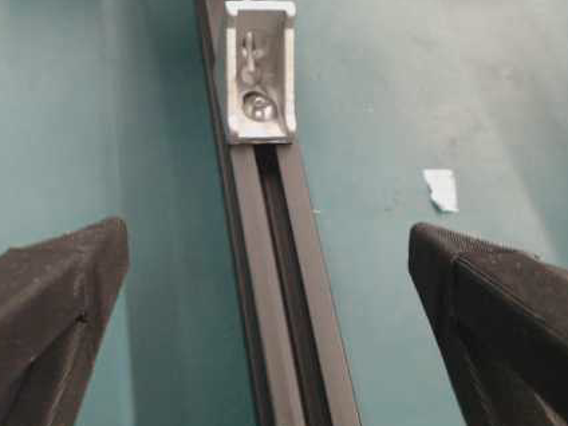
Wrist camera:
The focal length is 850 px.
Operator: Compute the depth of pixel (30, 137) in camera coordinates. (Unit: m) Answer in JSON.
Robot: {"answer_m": 0.266}
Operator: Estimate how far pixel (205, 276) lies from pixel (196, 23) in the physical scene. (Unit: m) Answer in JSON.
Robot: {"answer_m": 0.090}
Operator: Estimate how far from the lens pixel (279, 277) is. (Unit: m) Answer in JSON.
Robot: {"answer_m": 0.212}
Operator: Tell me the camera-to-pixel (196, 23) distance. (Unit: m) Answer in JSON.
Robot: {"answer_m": 0.283}
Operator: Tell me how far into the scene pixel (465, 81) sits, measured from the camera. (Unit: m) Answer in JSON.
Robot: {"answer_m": 0.322}
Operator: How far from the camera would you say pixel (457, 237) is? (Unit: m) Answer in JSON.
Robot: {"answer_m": 0.150}
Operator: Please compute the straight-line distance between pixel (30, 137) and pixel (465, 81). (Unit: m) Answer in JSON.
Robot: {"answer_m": 0.160}
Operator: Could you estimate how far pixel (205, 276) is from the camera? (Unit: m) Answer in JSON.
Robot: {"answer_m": 0.247}
